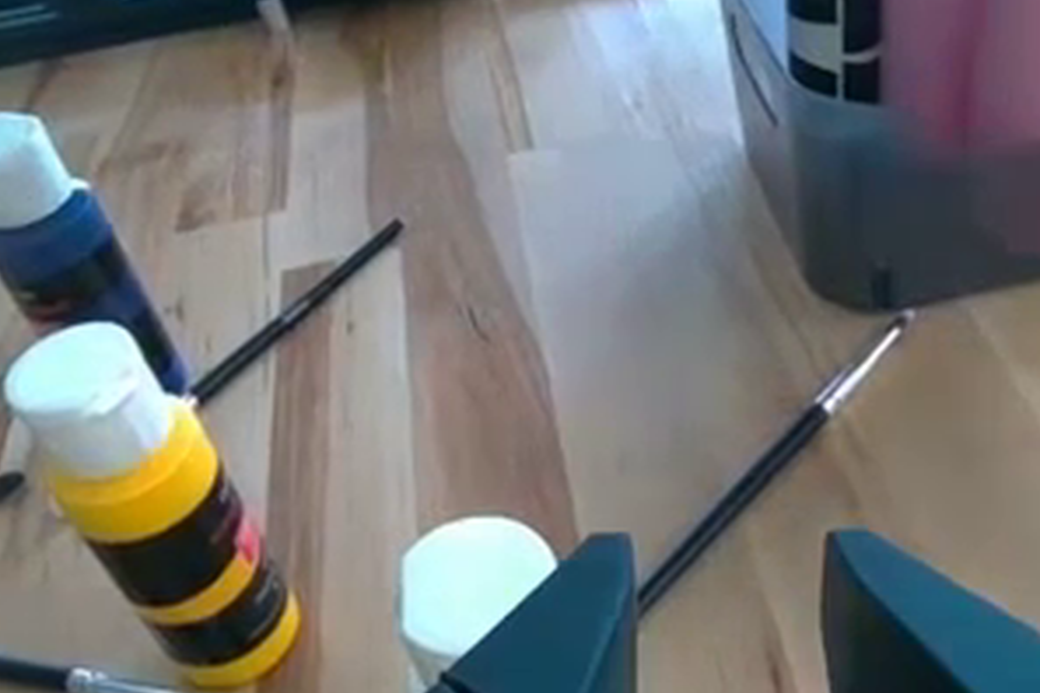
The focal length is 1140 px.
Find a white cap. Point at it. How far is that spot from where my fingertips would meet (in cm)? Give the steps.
Where the fingertips would meet: pixel (749, 573), depth ≈ 10.9 cm
White cap: pixel (82, 393), depth ≈ 22.7 cm
Ahead = object depth - fingertip depth = 22.7 - 10.9 = 11.8 cm
Right of the fingertips ≈ -12.2 cm
Down from the fingertips ≈ -1.6 cm
Distance = √(ahead² + right² + down²) = √(11.8² + (-12.2)² + (-1.6)²) = 17.0 cm
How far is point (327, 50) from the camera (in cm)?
53.8
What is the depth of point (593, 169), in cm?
44.0
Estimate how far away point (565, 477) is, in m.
0.327
